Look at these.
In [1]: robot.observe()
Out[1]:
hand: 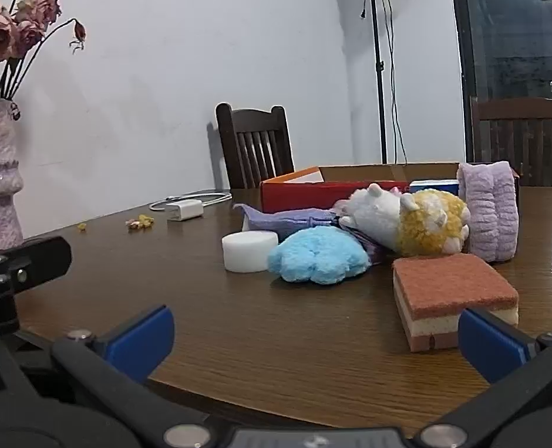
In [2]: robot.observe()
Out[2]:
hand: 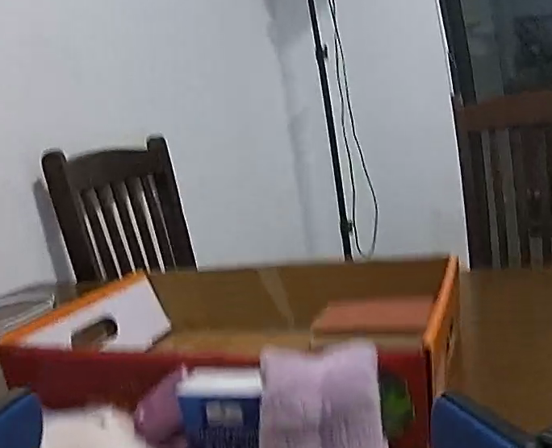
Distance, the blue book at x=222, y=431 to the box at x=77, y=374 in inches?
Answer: 6 in
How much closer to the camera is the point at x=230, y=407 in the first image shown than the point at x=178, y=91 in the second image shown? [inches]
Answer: 52 in
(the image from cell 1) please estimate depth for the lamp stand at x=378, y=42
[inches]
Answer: 80 in
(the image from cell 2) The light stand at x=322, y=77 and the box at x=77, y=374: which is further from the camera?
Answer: The light stand
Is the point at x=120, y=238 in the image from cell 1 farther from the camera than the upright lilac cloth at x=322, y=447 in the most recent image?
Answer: Yep
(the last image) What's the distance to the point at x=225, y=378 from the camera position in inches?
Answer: 12 in
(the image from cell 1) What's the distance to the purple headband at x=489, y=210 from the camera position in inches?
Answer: 15 in
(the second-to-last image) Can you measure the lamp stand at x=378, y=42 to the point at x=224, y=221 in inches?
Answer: 67 in
